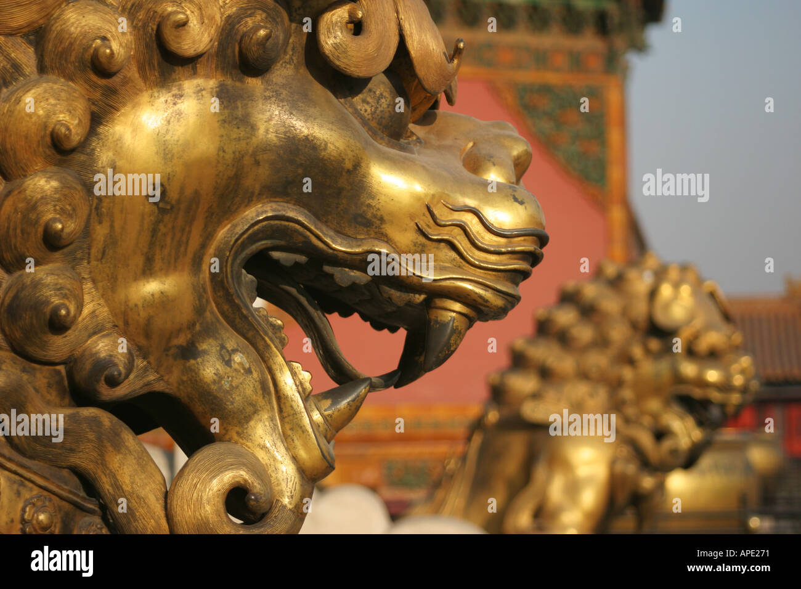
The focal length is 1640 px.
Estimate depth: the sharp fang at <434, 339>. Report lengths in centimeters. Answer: Roughly 162.8 centimeters
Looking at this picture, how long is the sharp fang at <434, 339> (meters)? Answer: Roughly 0.105 meters
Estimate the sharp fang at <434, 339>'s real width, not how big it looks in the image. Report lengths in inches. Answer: Roughly 1.6 inches
